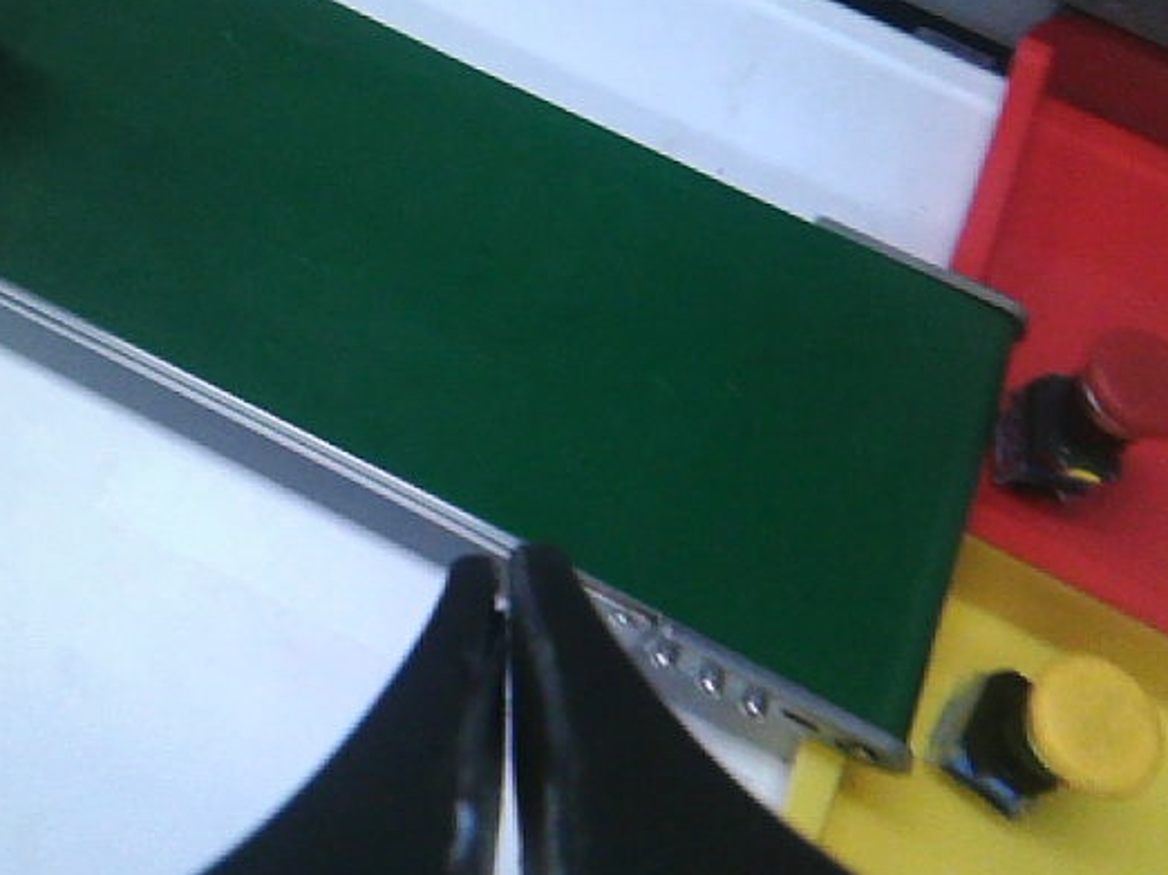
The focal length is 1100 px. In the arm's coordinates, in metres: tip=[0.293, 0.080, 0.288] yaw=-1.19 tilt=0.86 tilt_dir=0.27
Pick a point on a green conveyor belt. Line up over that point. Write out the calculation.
Green conveyor belt: at (654, 374)
Going straight down, the gripper lands at: (432, 838)
Error right in the picture ≈ 0.065 m
Error up in the picture ≈ 0.128 m
Picture right, in the arm's axes = (cos(yaw), sin(yaw)) = (cos(-1.19), sin(-1.19)) = (0.372, -0.928)
Picture up, in the arm's axes = (-sin(yaw), cos(yaw)) = (0.928, 0.372)
Move = error right * picture right + error up * picture up = 0.065 * (0.372, -0.928) + 0.128 * (0.928, 0.372) = (0.143, -0.013) m
Target = tip + move = (0.293, 0.080) + (0.143, -0.013) = (0.436, 0.067) m
Distance to move = sqrt(0.143^2 + (-0.013)^2) = 0.144 m
Lined up before the move (within 0.02 m)? 0.144 >= 0.02, so no
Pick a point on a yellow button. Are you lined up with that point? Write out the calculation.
Yellow button: at (1097, 735)
Going straight down, the gripper lands at: (432, 838)
Error right in the picture ≈ 0.184 m
Error up in the picture ≈ 0.020 m
Picture right, in the arm's axes = (cos(yaw), sin(yaw)) = (cos(-1.19), sin(-1.19)) = (0.372, -0.928)
Picture up, in the arm's axes = (-sin(yaw), cos(yaw)) = (0.928, 0.372)
Move = error right * picture right + error up * picture up = 0.184 * (0.372, -0.928) + 0.020 * (0.928, 0.372) = (0.087, -0.163) m
Target = tip + move = (0.293, 0.080) + (0.087, -0.163) = (0.380, -0.083) m
Distance to move = sqrt(0.087^2 + (-0.163)^2) = 0.185 m
Lined up (within 0.02 m)? 0.185 >= 0.02, so no
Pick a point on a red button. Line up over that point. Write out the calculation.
Red button: at (1146, 392)
Going straight down, the gripper lands at: (432, 838)
Error right in the picture ≈ 0.226 m
Error up in the picture ≈ 0.125 m
Picture right, in the arm's axes = (cos(yaw), sin(yaw)) = (cos(-1.19), sin(-1.19)) = (0.372, -0.928)
Picture up, in the arm's axes = (-sin(yaw), cos(yaw)) = (0.928, 0.372)
Move = error right * picture right + error up * picture up = 0.226 * (0.372, -0.928) + 0.125 * (0.928, 0.372) = (0.200, -0.163) m
Target = tip + move = (0.293, 0.080) + (0.200, -0.163) = (0.493, -0.083) m
Distance to move = sqrt(0.200^2 + (-0.163)^2) = 0.258 m
Lined up before the move (within 0.02 m)? 0.258 >= 0.02, so no
